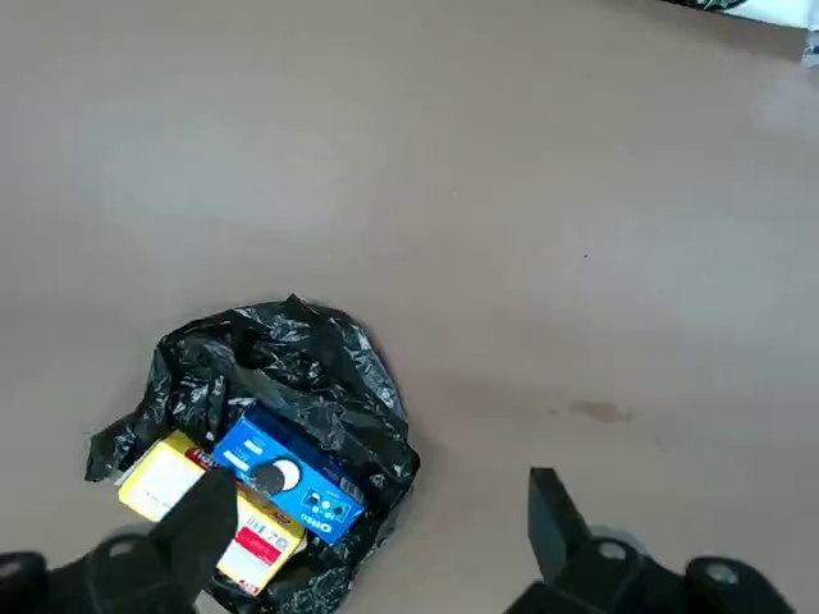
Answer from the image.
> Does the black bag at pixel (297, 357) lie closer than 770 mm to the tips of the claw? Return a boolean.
True
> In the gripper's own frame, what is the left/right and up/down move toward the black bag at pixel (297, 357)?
114 mm to the left, 38 mm down
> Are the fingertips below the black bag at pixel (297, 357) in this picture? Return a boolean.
True
